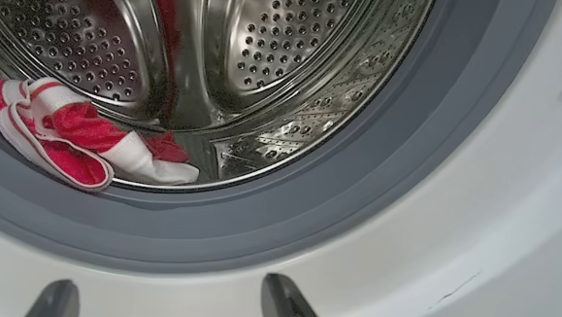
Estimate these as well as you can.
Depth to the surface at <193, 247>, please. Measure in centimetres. It's roughly 26.4 centimetres from the lens.
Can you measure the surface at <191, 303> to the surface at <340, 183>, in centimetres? Best guess: 11.8 centimetres.
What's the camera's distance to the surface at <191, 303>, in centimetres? It's about 28.9 centimetres away.
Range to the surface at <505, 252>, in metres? Roughly 0.291 metres from the viewpoint.
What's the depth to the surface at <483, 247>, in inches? It's roughly 11.5 inches from the lens.
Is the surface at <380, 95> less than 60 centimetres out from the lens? yes
